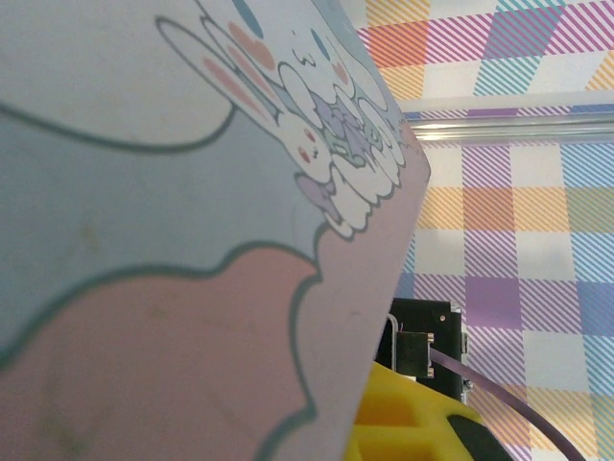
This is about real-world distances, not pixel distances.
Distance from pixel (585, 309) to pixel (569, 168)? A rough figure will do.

26 cm

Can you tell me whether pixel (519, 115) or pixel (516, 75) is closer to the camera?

Pixel (516, 75)

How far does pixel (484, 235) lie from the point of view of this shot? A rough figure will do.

70 cm

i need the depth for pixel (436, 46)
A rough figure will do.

59 cm

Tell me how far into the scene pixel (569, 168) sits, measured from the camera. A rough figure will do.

70 cm

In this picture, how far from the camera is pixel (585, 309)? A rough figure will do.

62 cm

